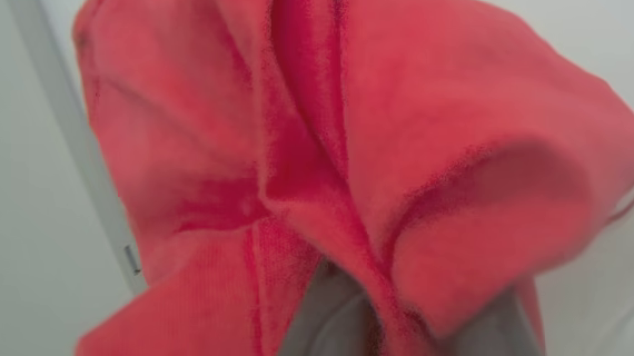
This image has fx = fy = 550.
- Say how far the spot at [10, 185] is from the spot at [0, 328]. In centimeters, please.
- Approx. 11.8 centimetres
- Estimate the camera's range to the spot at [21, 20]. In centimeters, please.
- Approx. 52.0 centimetres
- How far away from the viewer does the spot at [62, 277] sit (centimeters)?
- Approx. 56.2 centimetres
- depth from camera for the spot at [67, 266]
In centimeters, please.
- Approx. 56.6 centimetres
